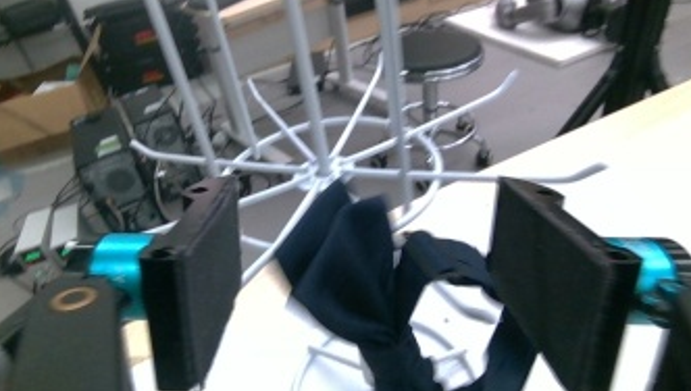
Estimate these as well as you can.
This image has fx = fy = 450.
farther of the point at [69, 105] and the point at [490, 9]	The point at [490, 9]
the point at [59, 82] vs the point at [481, 315] nearer	The point at [481, 315]
the point at [277, 325] z distance from camera	39 cm
the point at [292, 362] range from camera	36 cm
estimated depth of the point at [569, 15]	214 cm
spatial distance the point at [277, 325] to the point at [481, 315]	17 cm
